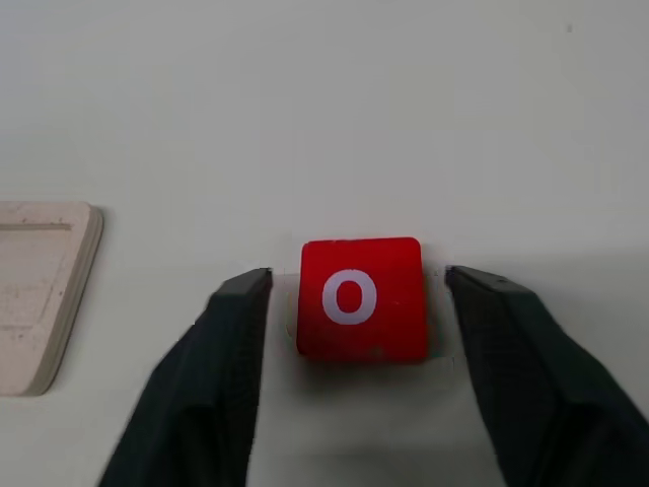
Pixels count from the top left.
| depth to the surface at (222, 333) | 3 inches |
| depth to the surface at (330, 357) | 4 inches |
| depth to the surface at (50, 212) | 6 inches |
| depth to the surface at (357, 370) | 4 inches |
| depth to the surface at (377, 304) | 4 inches |
